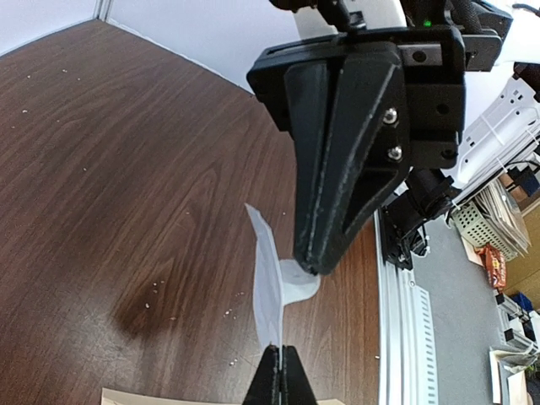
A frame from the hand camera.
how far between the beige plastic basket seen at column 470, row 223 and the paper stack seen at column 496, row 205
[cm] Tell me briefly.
9.0 centimeters
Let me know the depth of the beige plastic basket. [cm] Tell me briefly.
About 64.4 centimeters from the camera.
